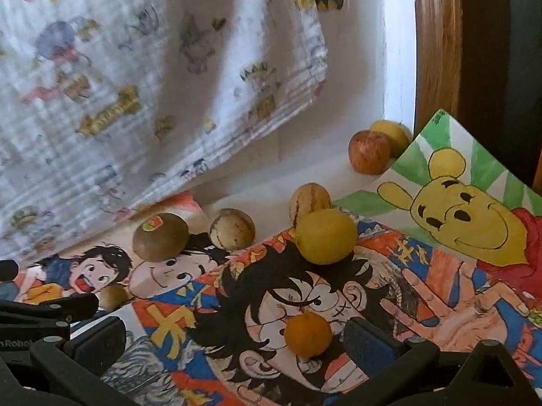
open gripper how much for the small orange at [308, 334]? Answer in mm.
37 millimeters.

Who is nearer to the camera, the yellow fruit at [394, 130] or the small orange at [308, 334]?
The small orange.

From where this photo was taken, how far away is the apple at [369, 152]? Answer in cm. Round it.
44 centimeters.

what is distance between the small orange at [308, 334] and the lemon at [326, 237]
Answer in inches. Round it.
4 inches.

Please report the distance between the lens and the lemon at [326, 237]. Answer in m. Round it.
0.31 meters.

